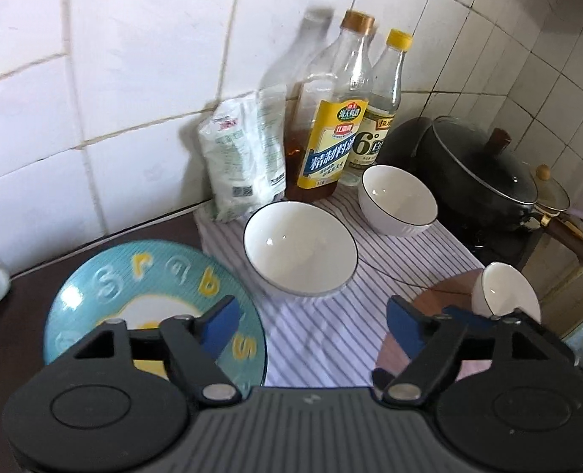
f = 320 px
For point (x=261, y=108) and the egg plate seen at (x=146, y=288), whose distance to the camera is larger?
Point (x=261, y=108) sits farther back.
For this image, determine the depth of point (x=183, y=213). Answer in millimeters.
I'd say 395 mm.
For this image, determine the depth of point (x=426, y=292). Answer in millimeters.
395 mm or so.
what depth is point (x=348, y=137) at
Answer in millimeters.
385 mm, roughly.
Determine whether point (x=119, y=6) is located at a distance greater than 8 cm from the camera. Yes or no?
Yes.
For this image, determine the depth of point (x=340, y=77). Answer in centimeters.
Roughly 33.5 cm.
